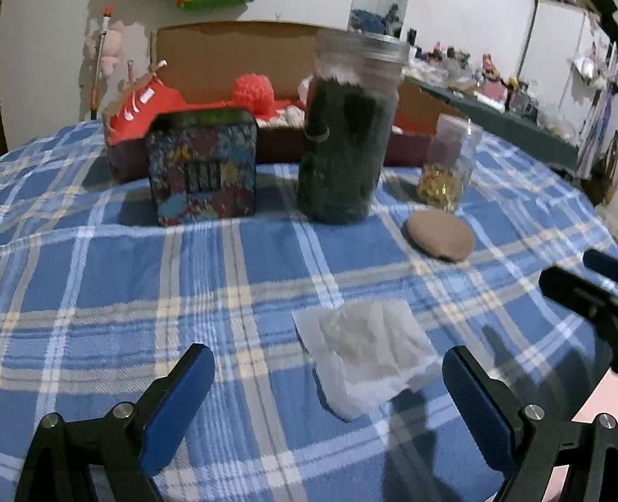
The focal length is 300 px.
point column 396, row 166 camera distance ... 29 centimeters.
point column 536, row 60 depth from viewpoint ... 123 centimeters.
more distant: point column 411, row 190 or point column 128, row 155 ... Point column 411, row 190.
